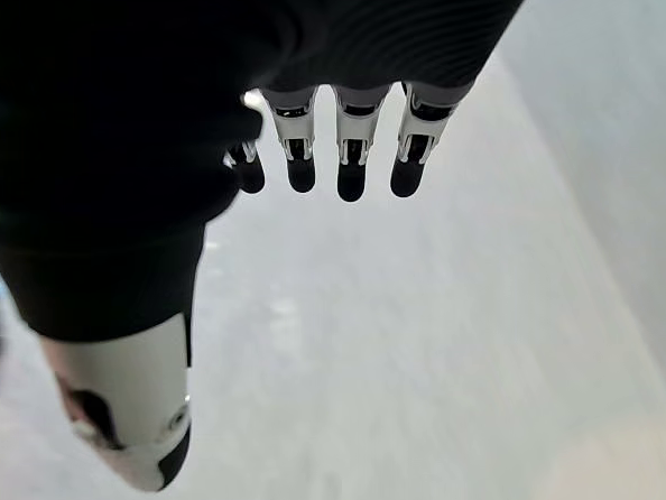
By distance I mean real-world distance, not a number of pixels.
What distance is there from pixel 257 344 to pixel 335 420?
0.360 feet

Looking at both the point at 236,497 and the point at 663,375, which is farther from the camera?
the point at 663,375

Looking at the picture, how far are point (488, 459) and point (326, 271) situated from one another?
0.271 metres

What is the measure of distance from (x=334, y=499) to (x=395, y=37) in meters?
0.369

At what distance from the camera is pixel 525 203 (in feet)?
1.731

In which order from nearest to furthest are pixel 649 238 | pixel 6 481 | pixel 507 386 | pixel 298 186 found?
1. pixel 298 186
2. pixel 6 481
3. pixel 507 386
4. pixel 649 238

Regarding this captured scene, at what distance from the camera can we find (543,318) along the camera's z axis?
0.468m

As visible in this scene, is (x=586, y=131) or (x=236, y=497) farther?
(x=586, y=131)

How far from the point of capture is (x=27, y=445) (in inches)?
10.38

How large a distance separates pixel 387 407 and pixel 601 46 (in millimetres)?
648

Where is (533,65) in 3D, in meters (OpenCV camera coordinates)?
(0.325, -0.299, 0.603)

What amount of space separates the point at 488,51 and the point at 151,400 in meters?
0.123

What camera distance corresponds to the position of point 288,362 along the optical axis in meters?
0.350

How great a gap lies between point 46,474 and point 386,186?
44.0 cm

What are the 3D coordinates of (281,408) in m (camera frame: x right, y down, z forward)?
(-0.050, 0.154, 0.333)

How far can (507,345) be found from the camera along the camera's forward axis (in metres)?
0.437

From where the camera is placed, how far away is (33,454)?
0.263 metres

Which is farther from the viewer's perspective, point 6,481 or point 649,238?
point 649,238

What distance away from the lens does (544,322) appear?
46.6cm

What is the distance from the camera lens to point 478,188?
510 mm

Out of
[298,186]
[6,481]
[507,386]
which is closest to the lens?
[298,186]

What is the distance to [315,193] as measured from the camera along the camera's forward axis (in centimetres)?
42.7

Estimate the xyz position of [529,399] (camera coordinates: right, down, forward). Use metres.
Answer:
(0.236, 0.180, 0.421)
